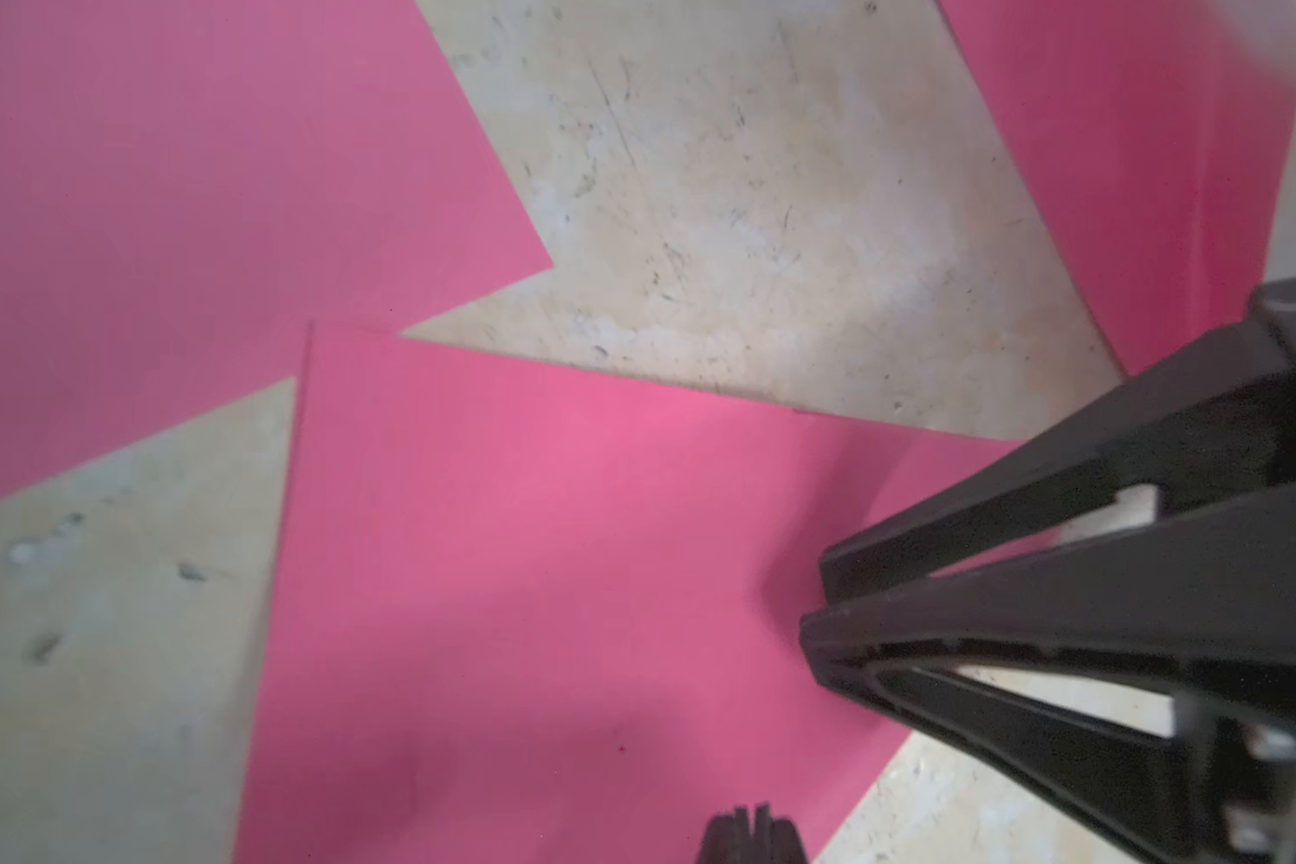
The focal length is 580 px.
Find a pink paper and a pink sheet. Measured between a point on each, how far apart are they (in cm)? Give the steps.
Pink paper: pixel (1143, 120), depth: about 17.3 cm
Pink sheet: pixel (537, 680), depth: about 10.6 cm
Offset across the image: about 20.9 cm
Depth offset = 17.3 - 10.6 = 6.7 cm
Straight-line distance = sqrt(offset across the image^2 + depth offset^2) = sqrt(20.9^2 + 6.7^2) = 21.9 cm
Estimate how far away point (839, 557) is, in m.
0.116
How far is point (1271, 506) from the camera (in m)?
0.062
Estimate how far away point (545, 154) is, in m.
0.114
